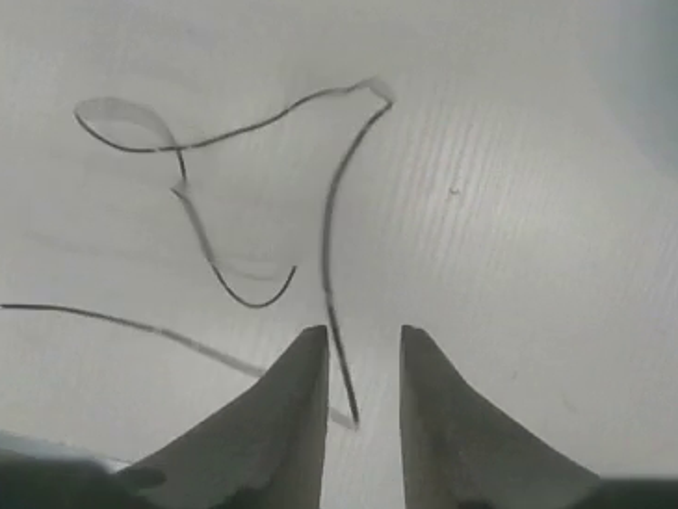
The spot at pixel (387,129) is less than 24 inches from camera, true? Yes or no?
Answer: Yes.
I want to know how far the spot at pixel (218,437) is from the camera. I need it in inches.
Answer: The depth is 3.6 inches.
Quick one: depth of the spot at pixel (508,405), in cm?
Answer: I'd say 34.6 centimeters.
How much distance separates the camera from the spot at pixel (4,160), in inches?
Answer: Estimated at 12.9 inches.
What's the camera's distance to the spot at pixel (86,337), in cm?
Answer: About 34.1 centimeters from the camera.
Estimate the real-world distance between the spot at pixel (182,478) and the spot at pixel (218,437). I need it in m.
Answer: ~0.015 meters
